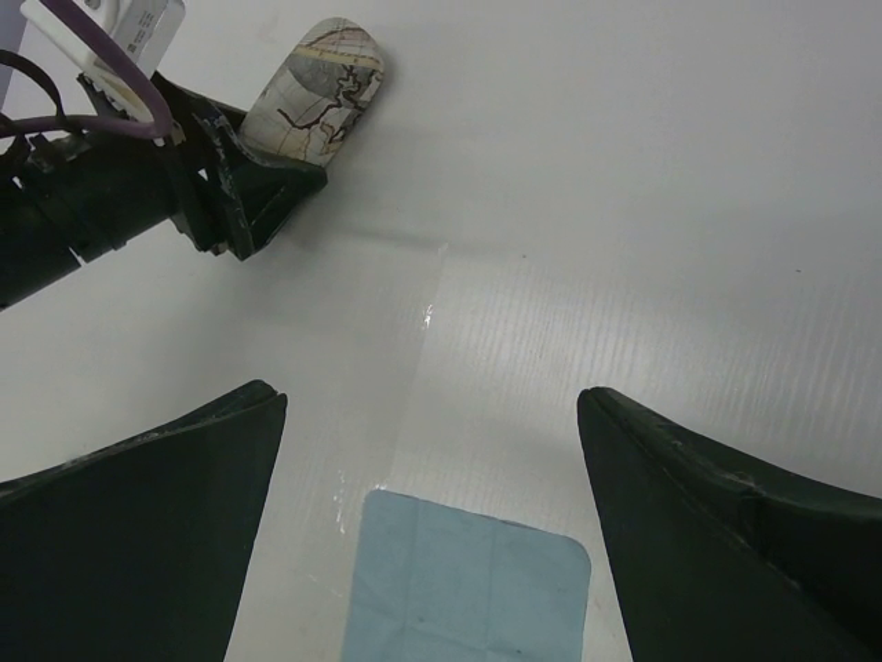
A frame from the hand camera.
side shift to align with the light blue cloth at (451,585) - 0.01 m to the right
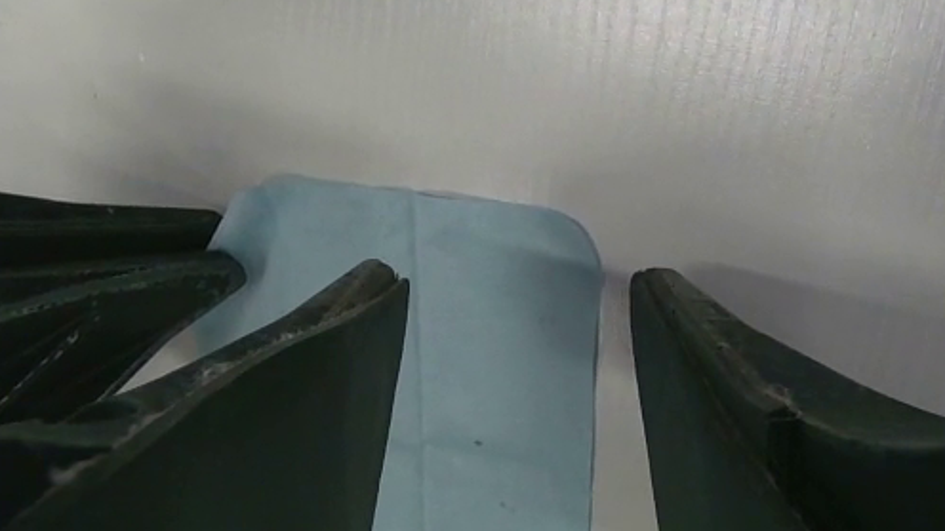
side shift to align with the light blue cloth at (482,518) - 0.01 m to the left
